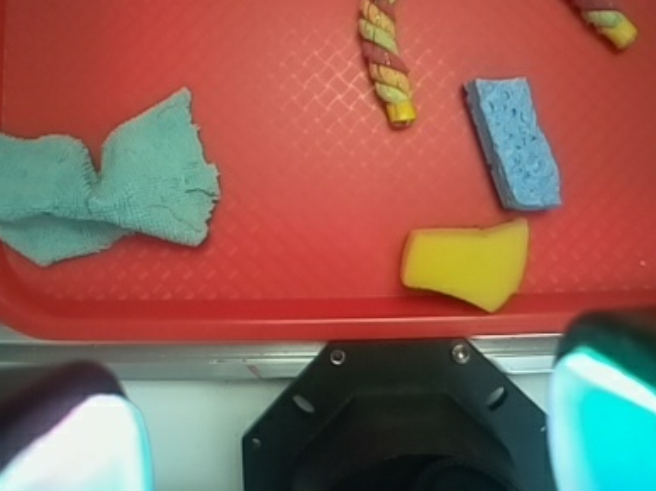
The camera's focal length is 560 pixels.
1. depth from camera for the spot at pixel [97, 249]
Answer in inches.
The depth is 11.3 inches.
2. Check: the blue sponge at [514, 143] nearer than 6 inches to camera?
no
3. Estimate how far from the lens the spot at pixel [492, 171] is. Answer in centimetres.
It's about 27.7 centimetres away.
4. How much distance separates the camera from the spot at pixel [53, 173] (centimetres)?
The spot at pixel [53, 173] sits about 27.5 centimetres away.
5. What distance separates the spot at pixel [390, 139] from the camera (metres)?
0.284 metres or so.
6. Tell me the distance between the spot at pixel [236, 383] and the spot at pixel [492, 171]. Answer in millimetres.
I get 167 millimetres.
